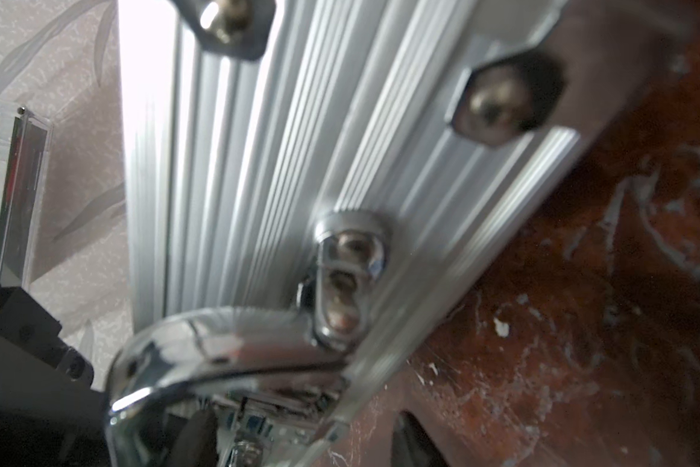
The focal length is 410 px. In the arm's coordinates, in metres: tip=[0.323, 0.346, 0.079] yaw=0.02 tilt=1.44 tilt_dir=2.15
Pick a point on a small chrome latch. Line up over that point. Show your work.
Small chrome latch: pixel (243, 464)
Going straight down, the gripper lands at: (550, 433)
Error right in the image ≈ -0.024 m
Error up in the image ≈ -0.008 m
Image right, in the arm's axes = (cos(yaw), sin(yaw)) = (cos(0.02), sin(0.02)) = (1.000, 0.020)
Image up, in the arm's axes = (-sin(yaw), cos(yaw)) = (-0.020, 1.000)
Move = error right * image right + error up * image up = -0.024 * (1.000, 0.020) + (-0.008) * (-0.020, 1.000) = (-0.024, -0.008) m
New position = tip + move = (0.323, 0.346) + (-0.024, -0.008) = (0.299, 0.338) m
Distance to move = sqrt((-0.024)^2 + (-0.008)^2) = 0.025 m
Lined up before moving (within 0.02 m)? 0.025 >= 0.02, so no
